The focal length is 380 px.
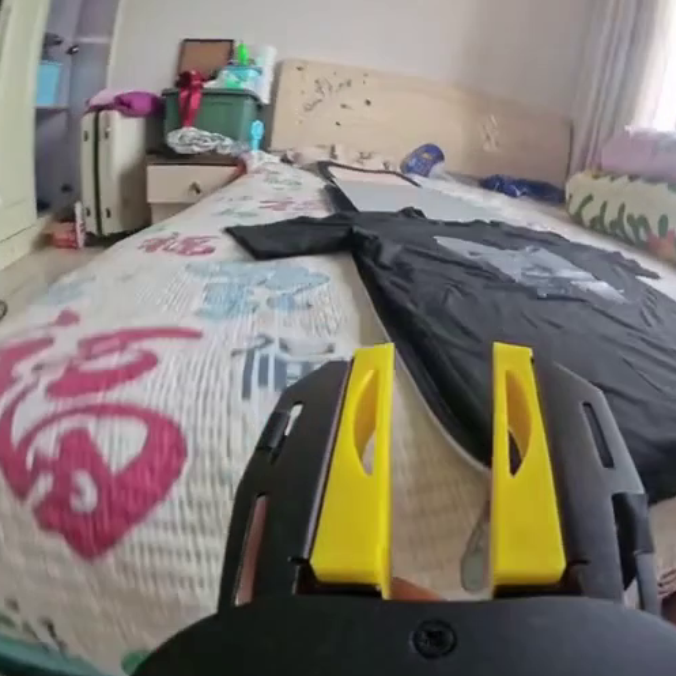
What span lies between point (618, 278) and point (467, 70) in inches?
101.76

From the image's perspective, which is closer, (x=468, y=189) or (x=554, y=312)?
(x=554, y=312)

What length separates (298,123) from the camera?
8.085ft

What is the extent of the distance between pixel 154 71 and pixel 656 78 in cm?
342.9

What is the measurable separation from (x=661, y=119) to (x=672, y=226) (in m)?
1.482

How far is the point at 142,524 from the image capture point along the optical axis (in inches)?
7.30

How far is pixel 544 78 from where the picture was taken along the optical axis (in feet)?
7.561

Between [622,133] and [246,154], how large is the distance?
6.816 ft

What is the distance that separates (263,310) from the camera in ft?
1.365

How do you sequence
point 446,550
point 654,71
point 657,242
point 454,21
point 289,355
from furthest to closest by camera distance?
point 454,21 > point 654,71 > point 657,242 > point 289,355 > point 446,550

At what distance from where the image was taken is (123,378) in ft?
0.899

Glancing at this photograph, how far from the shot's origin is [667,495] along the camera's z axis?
0.200 meters

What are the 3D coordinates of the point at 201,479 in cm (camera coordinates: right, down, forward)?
(-8.5, 8.2, 21.9)

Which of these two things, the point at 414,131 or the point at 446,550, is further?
the point at 414,131

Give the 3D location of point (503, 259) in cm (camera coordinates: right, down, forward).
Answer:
(28.6, -14.2, 61.7)

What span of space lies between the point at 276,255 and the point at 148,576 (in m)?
0.480

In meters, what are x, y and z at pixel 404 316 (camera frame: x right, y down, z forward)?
(0.067, -0.022, 0.387)

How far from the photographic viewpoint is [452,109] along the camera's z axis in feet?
8.053

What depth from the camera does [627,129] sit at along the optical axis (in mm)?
1427

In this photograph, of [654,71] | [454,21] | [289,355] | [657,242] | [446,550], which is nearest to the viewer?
[446,550]

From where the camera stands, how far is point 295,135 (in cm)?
248.8

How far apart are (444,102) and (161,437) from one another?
116.42 inches

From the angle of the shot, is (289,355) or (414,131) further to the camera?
(414,131)
